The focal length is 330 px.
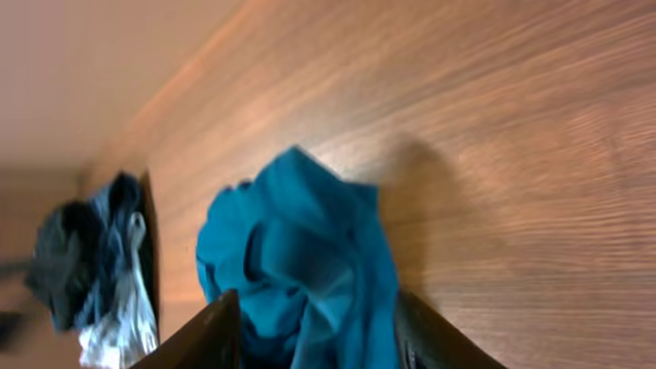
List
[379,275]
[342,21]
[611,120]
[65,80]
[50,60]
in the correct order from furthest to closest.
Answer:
[65,80], [50,60], [342,21], [379,275], [611,120]

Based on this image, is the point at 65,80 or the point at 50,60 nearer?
the point at 50,60

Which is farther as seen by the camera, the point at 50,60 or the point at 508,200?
the point at 50,60

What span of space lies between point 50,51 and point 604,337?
66.2 centimetres

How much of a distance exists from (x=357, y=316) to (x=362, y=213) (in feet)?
0.25

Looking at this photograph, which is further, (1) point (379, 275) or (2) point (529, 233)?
(1) point (379, 275)

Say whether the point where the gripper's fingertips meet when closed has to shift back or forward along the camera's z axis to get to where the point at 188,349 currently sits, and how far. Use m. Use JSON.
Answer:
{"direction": "back", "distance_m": 0.035}

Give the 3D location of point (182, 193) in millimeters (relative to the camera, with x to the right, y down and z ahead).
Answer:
(-232, 16, 542)

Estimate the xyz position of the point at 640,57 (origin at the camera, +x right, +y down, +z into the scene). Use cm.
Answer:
(18.9, -7.5, 19.8)

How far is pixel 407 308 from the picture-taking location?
0.276 ft

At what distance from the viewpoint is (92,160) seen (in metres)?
0.84

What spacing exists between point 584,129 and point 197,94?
0.49 metres

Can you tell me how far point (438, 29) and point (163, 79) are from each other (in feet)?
1.58

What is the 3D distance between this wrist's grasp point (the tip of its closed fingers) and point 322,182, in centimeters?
15.4

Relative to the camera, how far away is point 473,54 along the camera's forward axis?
25.8cm

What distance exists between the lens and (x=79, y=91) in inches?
21.92

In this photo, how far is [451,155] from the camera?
0.880 ft

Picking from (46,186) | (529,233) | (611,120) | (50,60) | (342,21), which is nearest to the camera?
(611,120)

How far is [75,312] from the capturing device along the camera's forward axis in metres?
0.58

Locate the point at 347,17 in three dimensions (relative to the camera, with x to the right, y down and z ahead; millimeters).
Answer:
(23, -167, 335)

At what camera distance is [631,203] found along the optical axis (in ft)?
0.65

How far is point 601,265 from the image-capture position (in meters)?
0.21

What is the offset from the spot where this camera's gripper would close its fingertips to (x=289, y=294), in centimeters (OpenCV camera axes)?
(-2.5, 4.4, 14.1)

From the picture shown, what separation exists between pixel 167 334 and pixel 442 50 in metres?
0.60

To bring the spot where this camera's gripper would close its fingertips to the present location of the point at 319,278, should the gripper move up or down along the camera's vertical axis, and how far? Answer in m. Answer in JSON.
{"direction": "down", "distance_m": 0.030}

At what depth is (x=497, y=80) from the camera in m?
0.25

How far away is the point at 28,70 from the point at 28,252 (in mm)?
596
